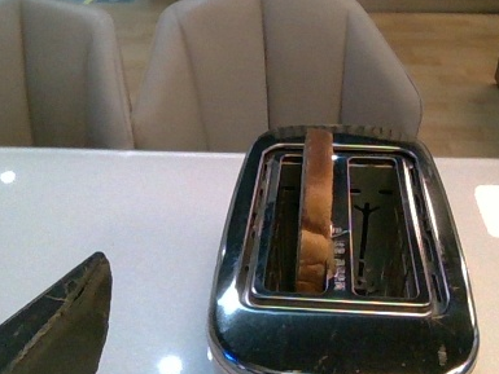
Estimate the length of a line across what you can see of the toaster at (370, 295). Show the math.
True size ~ 14.7 cm
Endpoints: (211, 295), (471, 295)
Apparent size = 471 - 211 = 260 px
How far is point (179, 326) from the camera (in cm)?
50.6
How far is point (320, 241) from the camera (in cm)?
31.6
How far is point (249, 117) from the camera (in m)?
0.943
